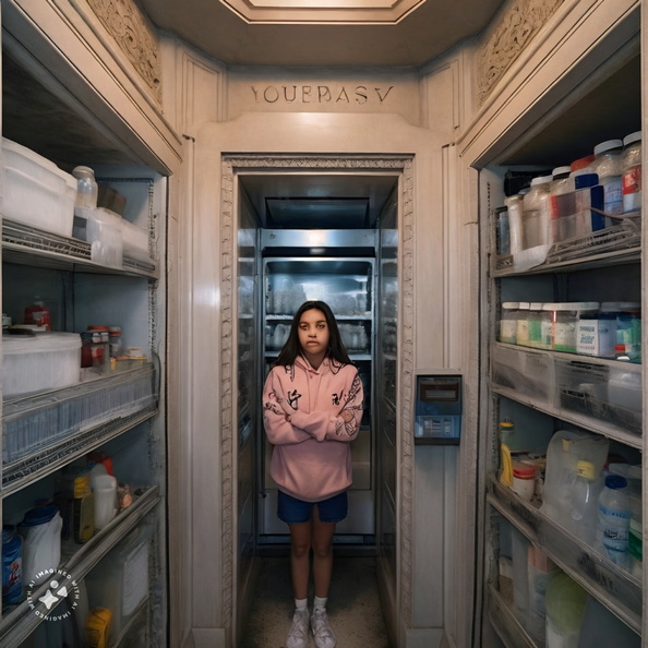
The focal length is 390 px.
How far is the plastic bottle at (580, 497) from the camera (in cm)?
105.8
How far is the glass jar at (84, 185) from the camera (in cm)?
113.1
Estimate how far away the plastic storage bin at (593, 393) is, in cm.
93.7
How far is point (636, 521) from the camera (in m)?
0.90
